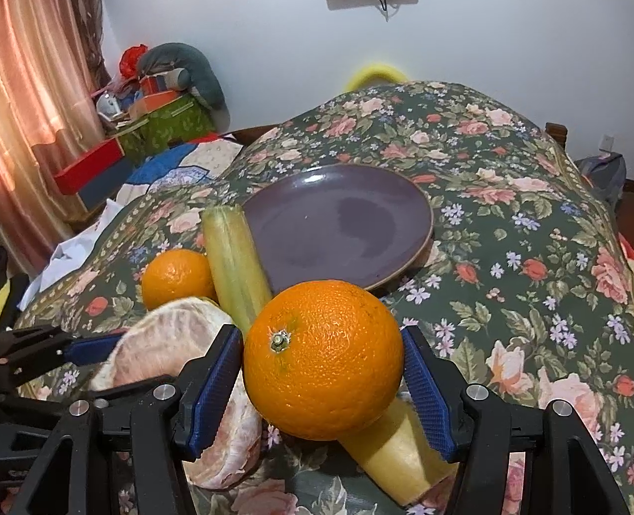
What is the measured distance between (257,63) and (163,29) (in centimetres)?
71.2

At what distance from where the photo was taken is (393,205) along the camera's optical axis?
280 millimetres

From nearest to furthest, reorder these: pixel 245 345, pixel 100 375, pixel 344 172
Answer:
1. pixel 245 345
2. pixel 100 375
3. pixel 344 172

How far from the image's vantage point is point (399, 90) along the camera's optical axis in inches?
22.52

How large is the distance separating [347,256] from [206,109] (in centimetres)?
175.6

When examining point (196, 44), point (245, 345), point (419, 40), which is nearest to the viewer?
point (245, 345)

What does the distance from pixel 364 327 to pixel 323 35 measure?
1.530 metres

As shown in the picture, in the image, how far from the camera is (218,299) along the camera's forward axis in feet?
0.688

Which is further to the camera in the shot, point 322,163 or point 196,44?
point 196,44

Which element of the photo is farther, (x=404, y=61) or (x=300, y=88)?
(x=300, y=88)

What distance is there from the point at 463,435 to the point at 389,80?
1505 mm

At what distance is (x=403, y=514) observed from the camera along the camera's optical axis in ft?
0.338

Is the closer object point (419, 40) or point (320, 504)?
point (320, 504)

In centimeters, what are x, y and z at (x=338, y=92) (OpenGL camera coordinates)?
(10.5, 82.3, -138.4)

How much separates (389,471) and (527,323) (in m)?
0.137

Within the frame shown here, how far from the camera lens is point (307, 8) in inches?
43.48

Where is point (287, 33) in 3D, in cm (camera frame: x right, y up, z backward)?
(-14.7, 110.1, -122.3)

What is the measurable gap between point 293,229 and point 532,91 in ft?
4.795

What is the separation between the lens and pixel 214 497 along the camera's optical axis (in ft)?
0.384

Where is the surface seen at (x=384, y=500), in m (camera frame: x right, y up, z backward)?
(0.032, -0.115, -0.110)

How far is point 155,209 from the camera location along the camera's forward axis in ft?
1.365

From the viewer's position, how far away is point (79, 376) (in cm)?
18.9

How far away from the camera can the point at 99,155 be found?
89.9cm
